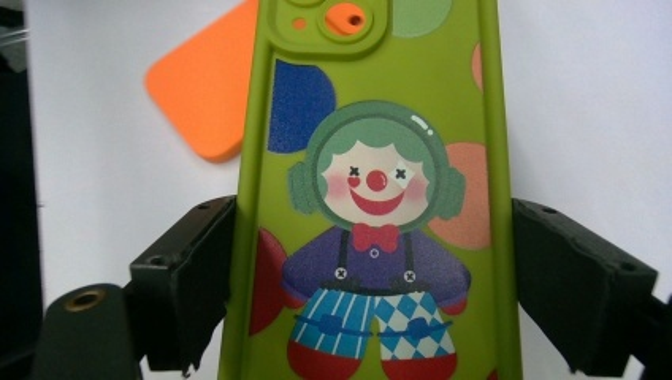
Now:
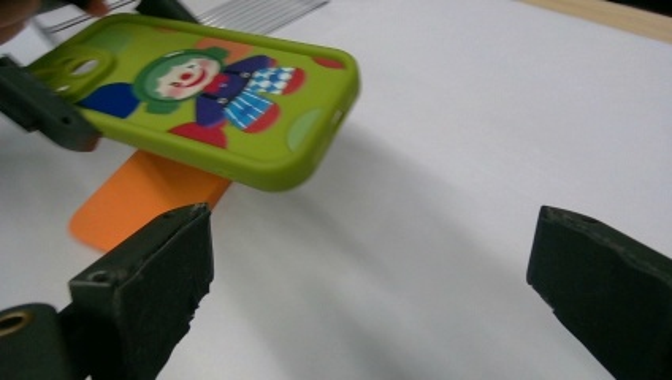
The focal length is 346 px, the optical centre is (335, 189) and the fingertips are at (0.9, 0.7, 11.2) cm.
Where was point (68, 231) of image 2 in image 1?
[143, 82]
